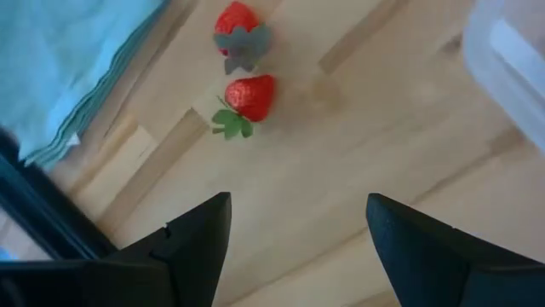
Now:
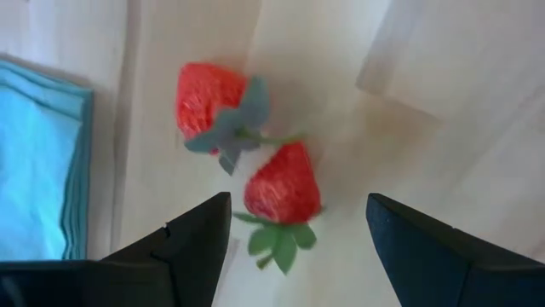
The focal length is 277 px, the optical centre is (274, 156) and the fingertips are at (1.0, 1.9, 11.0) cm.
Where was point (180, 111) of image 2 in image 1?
[220, 19]
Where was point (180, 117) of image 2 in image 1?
[219, 21]
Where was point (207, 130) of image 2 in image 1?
[227, 35]
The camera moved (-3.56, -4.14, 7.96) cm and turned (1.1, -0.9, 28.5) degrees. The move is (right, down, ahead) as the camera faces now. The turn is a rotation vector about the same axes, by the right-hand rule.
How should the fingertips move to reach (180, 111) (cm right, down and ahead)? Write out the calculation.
Match in image 1: (220, 19)
Lens distortion: small
Corrected for the turn = (220, 19) rotated by (-1.1, 0.9, -28.5) degrees = (168, 67)
Parallax in y = 67 - 111 = -44 px
Pixels from centre = 67 - 156 = -89 px
Depth = (focal length * move down - pixels from centre * move ahead) / parallax = (277 * (-4.14) - (-89) * 7.96) / (-44) = (-1146.78 - (-708.44)) / (-44) = -438.34 / (-44) = 10.0 cm
Right of the camera = (x - centre x) * depth / focal length = (180 - 274) * 10.0 / 277 = -3.4 cm
Down from the camera = (y - centre y) * depth / focal length = (111 - 156) * 10.0 / 277 = -1.6 cm
From the fingertips = (right, down, depth) - fingertips = (-3.4, -1.6, 10.0) - (1.0, 1.9, 11.0) = (-4.4, -3.5, -1.0) cm
Between the fingers? no
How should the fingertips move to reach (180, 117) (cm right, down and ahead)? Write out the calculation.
Match in image 1: (219, 21)
Lens distortion: small
Corrected for the turn = (219, 21) rotated by (-1.1, 0.9, -28.5) degrees = (168, 69)
Parallax in y = 69 - 117 = -48 px
Pixels from centre = 69 - 156 = -87 px
Depth = (focal length * move down - pixels from centre * move ahead) / parallax = (277 * (-4.14) - (-87) * 7.96) / (-48) = (-1146.78 - (-692.52)) / (-48) = -454.26 / (-48) = 9.5 cm
Right of the camera = (x - centre x) * depth / focal length = (180 - 274) * 9.5 / 277 = -3.2 cm
Down from the camera = (y - centre y) * depth / focal length = (117 - 156) * 9.5 / 277 = -1.3 cm
From the fingertips = (right, down, depth) - fingertips = (-3.2, -1.3, 9.5) - (1.0, 1.9, 11.0) = (-4.2, -3.2, -1.5) cm
Between the fingers? no
